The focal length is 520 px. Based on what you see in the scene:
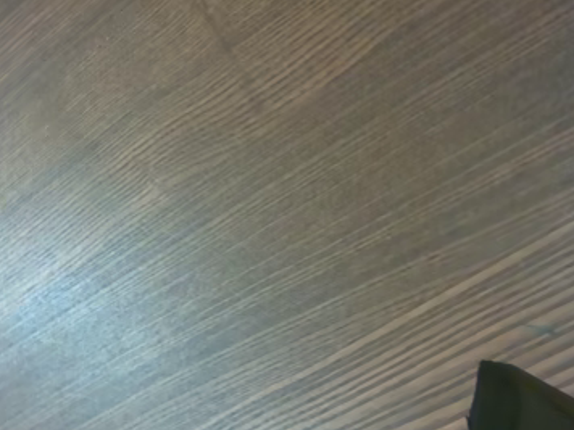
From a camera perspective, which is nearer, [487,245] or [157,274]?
[487,245]

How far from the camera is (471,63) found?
0.846 feet

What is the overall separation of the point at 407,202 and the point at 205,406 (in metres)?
0.161

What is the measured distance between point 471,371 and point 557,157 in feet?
0.368

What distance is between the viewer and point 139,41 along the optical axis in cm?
28.4

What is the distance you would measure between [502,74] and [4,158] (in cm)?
28.3

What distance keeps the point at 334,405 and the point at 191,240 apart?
0.387 ft

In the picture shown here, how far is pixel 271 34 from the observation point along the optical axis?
0.272m

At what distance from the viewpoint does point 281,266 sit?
0.285 m

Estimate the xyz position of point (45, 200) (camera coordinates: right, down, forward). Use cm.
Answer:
(-14.7, -0.9, 30.5)

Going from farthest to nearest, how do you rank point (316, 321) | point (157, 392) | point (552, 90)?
point (157, 392) > point (316, 321) > point (552, 90)

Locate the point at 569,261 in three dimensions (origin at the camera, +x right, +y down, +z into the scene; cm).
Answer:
(13.2, 2.2, 26.0)

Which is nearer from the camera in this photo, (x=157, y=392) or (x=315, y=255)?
(x=315, y=255)

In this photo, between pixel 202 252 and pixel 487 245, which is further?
pixel 202 252

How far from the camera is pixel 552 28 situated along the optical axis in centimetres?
25.0

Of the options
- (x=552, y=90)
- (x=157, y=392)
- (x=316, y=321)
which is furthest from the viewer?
(x=157, y=392)

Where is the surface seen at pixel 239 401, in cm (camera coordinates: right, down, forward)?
(-2.8, 10.5, 29.7)

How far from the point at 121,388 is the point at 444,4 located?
10.88 inches

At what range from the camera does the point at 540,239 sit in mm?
262

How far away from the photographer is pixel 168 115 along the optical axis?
0.938 feet

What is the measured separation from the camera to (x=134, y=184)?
294mm

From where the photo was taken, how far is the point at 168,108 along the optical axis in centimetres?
28.6

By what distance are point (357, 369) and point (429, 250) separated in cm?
7.4
